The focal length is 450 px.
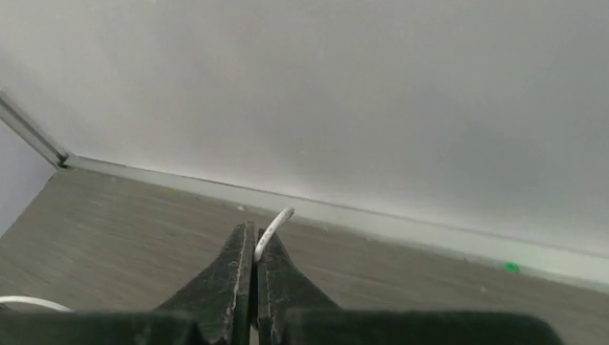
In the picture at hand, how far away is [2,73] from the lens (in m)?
0.608

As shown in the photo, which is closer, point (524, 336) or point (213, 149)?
point (524, 336)

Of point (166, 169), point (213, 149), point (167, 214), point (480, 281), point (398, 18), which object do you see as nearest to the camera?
point (398, 18)

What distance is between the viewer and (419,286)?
14.39 inches

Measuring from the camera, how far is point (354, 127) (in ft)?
1.186

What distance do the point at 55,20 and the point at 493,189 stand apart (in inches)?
16.93

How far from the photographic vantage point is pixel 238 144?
463 millimetres

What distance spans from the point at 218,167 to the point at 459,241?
0.904 feet

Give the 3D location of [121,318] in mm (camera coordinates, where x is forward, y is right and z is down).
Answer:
(33, -14, 11)

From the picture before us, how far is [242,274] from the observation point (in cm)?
10.1

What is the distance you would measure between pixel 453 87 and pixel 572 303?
170 mm

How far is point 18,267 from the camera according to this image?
0.583 meters

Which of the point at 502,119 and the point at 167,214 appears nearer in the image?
the point at 502,119

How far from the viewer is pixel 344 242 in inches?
16.50

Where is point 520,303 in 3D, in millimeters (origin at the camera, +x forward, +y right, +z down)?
(331, 152, 93)

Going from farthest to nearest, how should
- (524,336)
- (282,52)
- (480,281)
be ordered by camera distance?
(480,281), (282,52), (524,336)

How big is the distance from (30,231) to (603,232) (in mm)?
682

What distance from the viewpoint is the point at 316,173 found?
440 mm

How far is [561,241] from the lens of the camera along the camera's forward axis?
0.354m

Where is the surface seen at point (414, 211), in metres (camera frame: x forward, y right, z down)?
(0.416, 0.097, 0.035)

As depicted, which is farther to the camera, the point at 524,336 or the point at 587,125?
the point at 587,125

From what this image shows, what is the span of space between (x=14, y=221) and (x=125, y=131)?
1.103 ft

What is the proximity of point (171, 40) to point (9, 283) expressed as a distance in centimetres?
42.9
